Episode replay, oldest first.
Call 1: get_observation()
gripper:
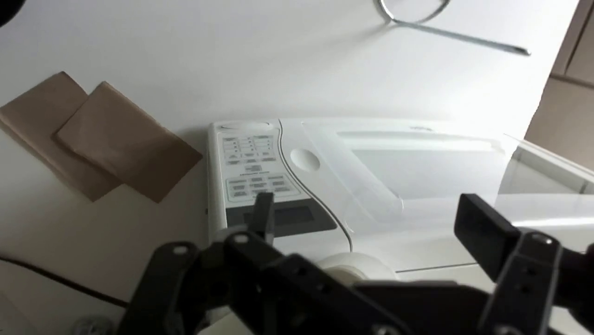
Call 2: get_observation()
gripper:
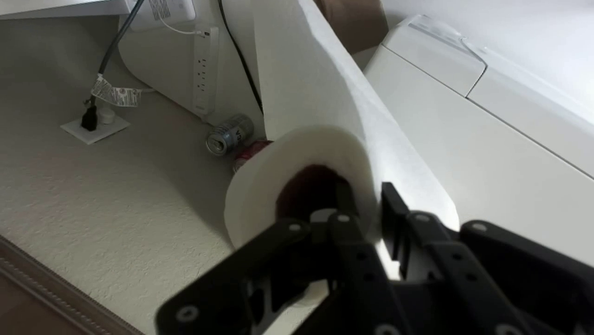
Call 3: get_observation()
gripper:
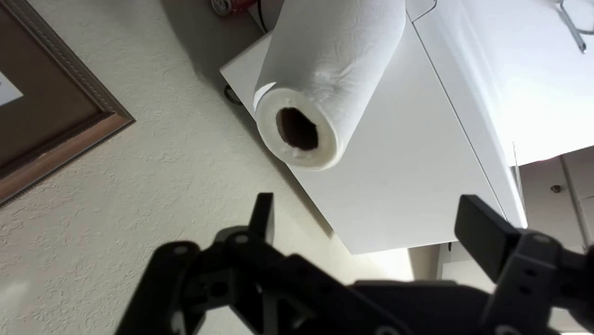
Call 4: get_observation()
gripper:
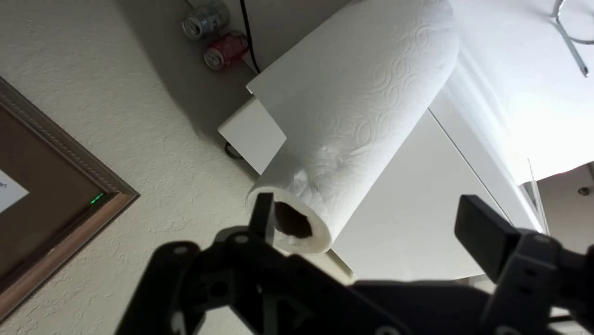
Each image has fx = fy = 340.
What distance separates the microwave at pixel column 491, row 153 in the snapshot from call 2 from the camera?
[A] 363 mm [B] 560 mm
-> A
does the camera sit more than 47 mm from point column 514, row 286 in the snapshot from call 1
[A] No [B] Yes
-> B
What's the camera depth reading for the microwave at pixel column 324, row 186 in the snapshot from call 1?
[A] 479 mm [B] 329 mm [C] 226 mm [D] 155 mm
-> B
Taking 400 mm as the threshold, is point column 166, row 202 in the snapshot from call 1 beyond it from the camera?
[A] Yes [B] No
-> A
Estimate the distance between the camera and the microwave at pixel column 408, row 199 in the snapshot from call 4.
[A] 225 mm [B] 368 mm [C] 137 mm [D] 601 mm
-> D
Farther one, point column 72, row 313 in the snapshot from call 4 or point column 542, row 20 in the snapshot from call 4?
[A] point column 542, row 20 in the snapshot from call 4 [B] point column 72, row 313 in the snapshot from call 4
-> A
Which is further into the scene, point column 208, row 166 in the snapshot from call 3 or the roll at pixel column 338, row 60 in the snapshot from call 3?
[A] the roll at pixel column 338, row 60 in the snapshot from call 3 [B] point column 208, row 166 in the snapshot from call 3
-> B
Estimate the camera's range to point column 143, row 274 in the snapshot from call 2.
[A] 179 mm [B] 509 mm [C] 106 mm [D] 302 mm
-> B
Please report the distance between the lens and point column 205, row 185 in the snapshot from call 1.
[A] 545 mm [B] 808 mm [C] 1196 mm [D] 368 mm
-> A
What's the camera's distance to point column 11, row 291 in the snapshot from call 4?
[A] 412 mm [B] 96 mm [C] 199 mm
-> A
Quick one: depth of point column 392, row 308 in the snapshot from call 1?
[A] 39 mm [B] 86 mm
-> B
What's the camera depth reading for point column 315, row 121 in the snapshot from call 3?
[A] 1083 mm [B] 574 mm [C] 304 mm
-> C
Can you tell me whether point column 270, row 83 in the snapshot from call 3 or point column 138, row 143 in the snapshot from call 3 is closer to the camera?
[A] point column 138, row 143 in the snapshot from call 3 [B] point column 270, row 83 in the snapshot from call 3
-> B
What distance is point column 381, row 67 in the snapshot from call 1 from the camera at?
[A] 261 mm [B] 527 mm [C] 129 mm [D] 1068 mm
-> B
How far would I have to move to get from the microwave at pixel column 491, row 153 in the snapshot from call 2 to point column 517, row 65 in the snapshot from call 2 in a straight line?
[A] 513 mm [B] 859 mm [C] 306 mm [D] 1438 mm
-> C
